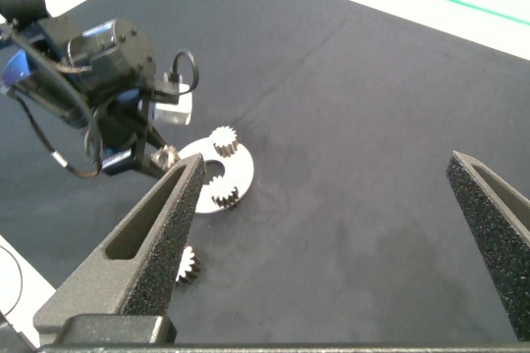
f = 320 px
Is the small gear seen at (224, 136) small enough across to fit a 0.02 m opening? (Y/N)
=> N
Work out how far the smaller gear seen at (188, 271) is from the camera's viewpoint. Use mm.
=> 416 mm
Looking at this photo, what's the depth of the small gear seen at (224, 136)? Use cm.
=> 51.3 cm
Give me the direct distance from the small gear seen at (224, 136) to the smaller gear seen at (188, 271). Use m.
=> 0.213 m
